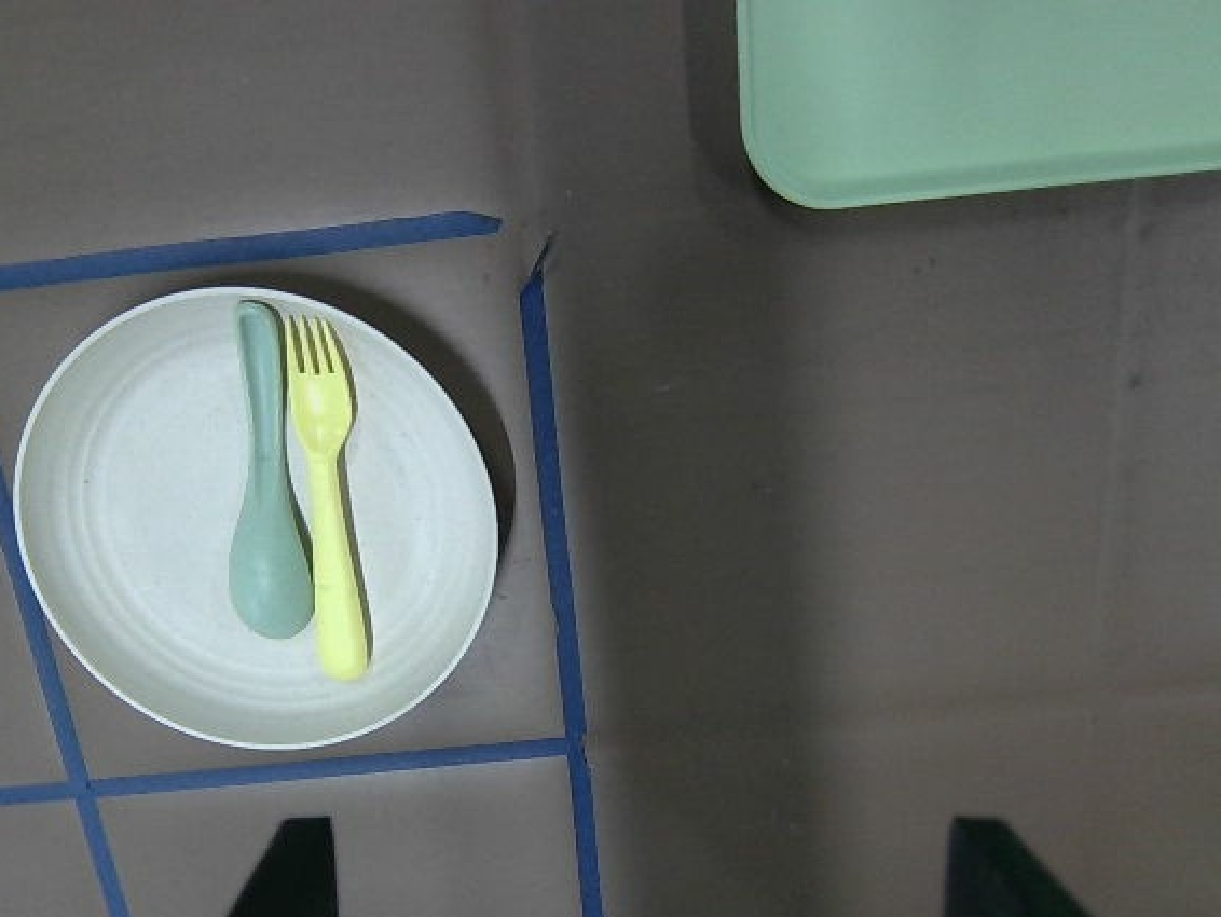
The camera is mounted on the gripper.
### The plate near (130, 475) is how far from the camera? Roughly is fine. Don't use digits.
seventeen inches

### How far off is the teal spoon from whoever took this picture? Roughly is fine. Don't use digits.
seventeen inches

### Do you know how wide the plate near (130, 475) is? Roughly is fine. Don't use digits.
eight inches

